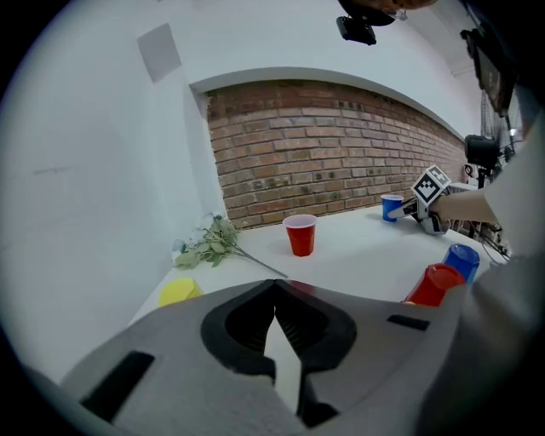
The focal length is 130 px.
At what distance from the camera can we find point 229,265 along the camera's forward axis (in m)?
0.28

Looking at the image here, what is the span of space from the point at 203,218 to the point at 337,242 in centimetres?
34.6

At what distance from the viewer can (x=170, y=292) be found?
108mm

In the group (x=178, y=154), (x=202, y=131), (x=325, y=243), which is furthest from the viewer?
(x=202, y=131)

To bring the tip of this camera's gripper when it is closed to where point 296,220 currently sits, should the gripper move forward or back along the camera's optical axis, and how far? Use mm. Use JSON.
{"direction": "forward", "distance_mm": 176}

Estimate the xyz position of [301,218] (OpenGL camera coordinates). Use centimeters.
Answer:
(6.4, -0.1, -28.6)

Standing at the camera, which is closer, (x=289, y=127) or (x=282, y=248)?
(x=282, y=248)

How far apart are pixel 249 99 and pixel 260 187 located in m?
0.47

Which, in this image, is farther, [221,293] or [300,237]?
[300,237]

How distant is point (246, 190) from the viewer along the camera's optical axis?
0.63 m

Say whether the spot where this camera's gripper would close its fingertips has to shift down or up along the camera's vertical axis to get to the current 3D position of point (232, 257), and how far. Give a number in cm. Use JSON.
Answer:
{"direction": "down", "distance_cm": 4.6}

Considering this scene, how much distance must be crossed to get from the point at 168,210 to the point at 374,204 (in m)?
1.11

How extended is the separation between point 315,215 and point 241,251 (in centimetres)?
52.3

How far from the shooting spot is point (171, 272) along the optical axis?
26.2 centimetres

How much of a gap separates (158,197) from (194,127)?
0.32 m

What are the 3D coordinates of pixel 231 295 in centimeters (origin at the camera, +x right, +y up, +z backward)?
(-2.7, -5.0, -7.4)

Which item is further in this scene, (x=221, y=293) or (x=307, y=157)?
(x=307, y=157)

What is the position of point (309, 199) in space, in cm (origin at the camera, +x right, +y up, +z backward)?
(19.7, 10.0, -67.0)

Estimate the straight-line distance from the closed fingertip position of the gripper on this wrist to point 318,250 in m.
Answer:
0.20

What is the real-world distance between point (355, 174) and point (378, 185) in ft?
0.69

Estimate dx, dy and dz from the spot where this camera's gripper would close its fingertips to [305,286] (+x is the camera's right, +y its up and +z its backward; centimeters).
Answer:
(1.8, -0.2, 1.5)

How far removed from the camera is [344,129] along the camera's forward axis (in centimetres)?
58.1

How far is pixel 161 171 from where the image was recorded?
14.71 inches

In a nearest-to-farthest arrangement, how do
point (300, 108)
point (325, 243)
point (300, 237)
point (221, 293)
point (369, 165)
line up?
1. point (221, 293)
2. point (300, 237)
3. point (325, 243)
4. point (300, 108)
5. point (369, 165)

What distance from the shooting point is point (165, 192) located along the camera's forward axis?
396 millimetres

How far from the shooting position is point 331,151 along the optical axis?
609mm

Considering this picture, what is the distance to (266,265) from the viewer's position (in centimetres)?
25.3
